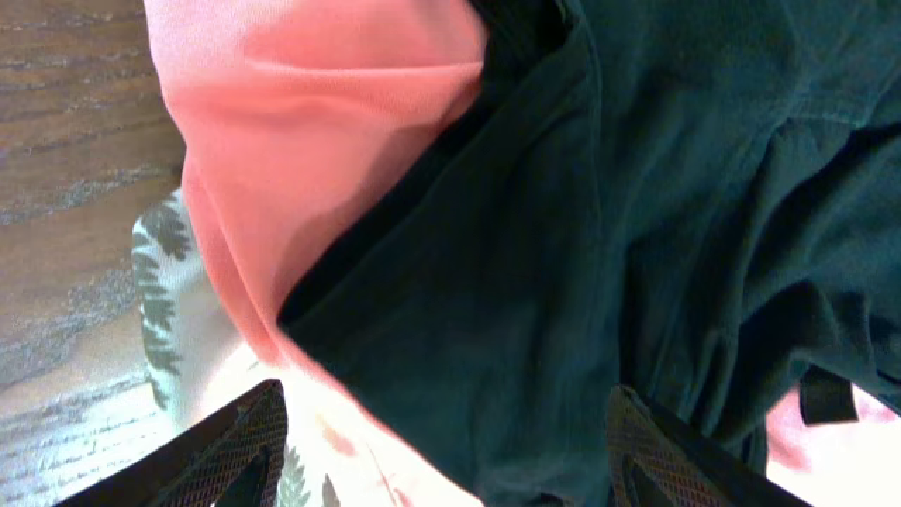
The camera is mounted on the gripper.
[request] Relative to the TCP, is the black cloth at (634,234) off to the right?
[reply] Yes
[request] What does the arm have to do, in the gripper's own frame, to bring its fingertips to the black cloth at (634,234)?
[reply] 53 mm to the right, 22 mm up, 47 mm forward
